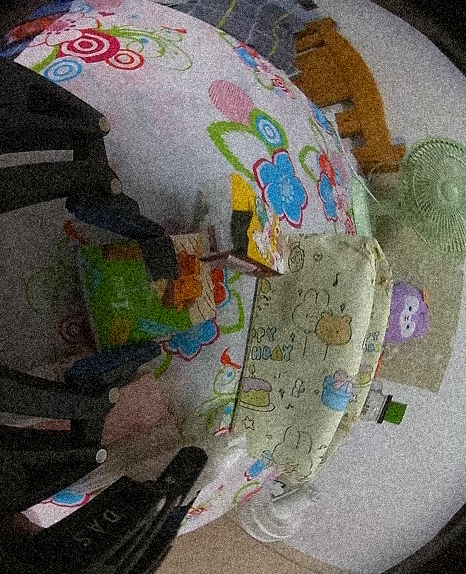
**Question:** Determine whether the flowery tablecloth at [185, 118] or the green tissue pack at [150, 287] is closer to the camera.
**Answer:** green tissue pack

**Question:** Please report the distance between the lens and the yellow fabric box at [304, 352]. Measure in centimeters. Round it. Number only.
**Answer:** 14

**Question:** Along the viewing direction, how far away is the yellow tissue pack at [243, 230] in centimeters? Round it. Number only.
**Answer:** 11

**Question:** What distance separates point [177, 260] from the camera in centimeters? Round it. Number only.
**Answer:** 11

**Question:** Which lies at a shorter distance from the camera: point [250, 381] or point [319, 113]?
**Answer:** point [250, 381]

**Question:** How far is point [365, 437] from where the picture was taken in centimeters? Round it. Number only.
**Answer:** 43

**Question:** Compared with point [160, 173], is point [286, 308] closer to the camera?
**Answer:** no

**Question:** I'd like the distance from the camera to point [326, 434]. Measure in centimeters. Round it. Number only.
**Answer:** 11

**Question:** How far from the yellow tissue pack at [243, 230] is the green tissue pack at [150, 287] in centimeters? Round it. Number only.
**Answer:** 6

